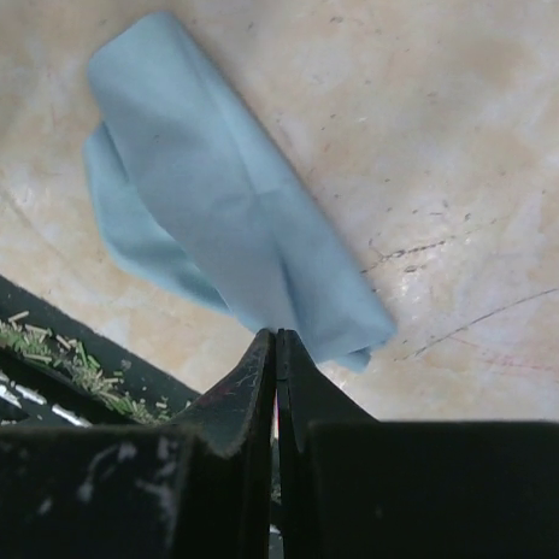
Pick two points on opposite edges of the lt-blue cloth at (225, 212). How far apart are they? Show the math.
Actual size ~ 7.1 cm
Endpoints: (139, 275), (289, 166)
Apparent size = sqrt((289 - 139)**2 + (275 - 166)**2) = 185 px
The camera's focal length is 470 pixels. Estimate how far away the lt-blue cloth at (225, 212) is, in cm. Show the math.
Depth = focal length * actual size / apparent size = 470 * 7.1 / 185 = 18.0 cm
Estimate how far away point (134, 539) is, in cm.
2.9
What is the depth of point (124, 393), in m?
0.22
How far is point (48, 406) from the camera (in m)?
0.21
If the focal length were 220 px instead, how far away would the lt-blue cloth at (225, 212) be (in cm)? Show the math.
Depth = focal length * actual size / apparent size = 220 * 7.1 / 185 = 8.4 cm
